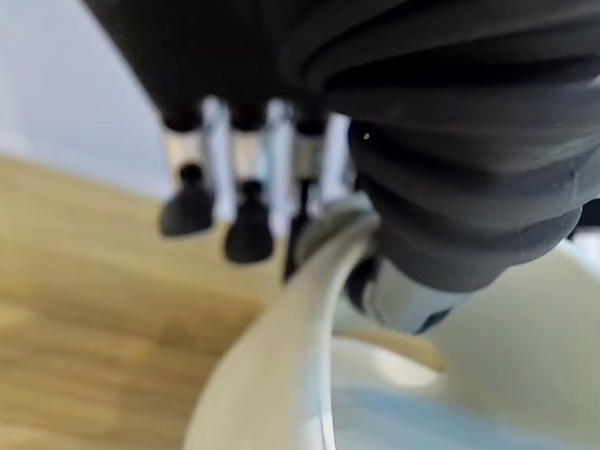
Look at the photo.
* **nearest to cam (the spot at pixel [113, 6]|the spot at pixel [543, 370]):** The spot at pixel [113, 6]
* **farther of the spot at pixel [302, 294] and the spot at pixel [416, 271]:** The spot at pixel [302, 294]
* **viewer distance to the spot at pixel [557, 357]:** 14.7 cm
* **distant one of the spot at pixel [593, 347], the spot at pixel [408, 294]:** The spot at pixel [593, 347]
